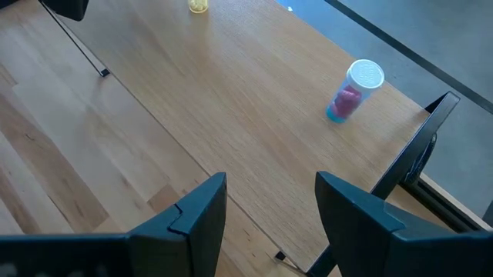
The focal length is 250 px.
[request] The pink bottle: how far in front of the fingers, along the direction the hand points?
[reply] approx. 9.4 centimetres
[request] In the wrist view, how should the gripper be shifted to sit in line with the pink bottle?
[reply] right by 7.5 centimetres and up by 3.4 centimetres
